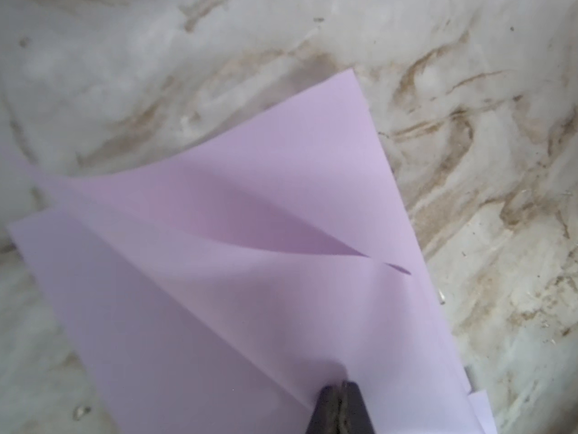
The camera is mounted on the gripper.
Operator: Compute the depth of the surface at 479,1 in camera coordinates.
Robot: 92 mm
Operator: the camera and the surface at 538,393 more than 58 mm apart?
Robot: yep
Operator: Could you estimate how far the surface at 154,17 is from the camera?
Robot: 88 mm
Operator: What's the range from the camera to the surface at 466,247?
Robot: 95 mm
